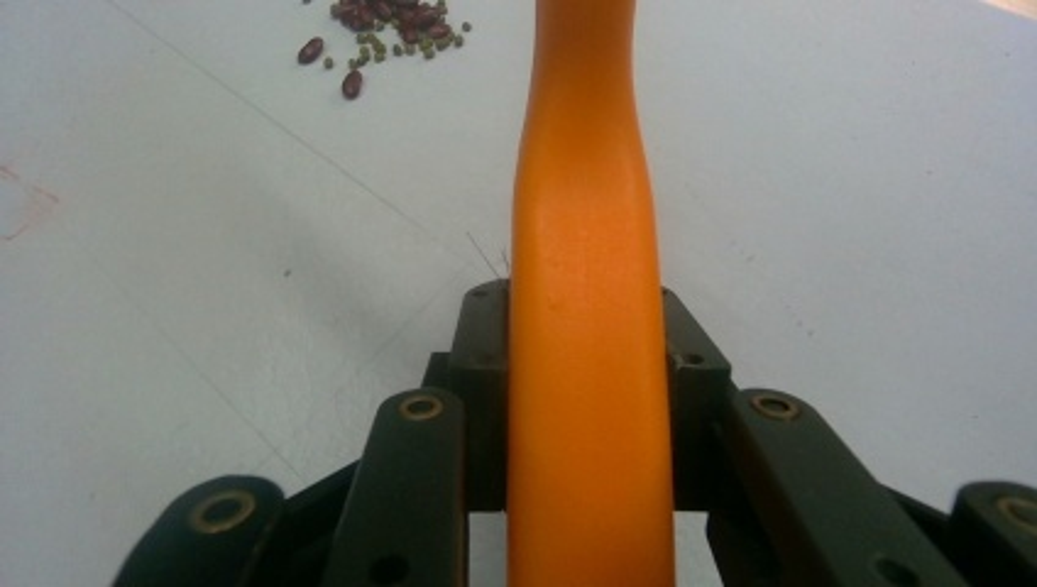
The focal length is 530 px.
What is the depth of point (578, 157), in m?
0.089
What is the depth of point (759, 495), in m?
0.061
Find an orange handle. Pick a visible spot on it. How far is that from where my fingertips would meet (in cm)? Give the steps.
Where the fingertips would meet: pixel (559, 334), depth ≈ 11.2 cm
Orange handle: pixel (588, 419), depth ≈ 7.4 cm
Forward = object depth - fingertip depth = 7.4 - 11.2 = -3.8 cm
Right of the fingertips ≈ 0.1 cm
Down from the fingertips ≈ 0.9 cm
Total distance = sqrt(forward^2 + right^2 + down^2) = sqrt((-3.8)^2 + 0.1^2 + 0.9^2) = 3.9 cm
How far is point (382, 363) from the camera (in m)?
0.184
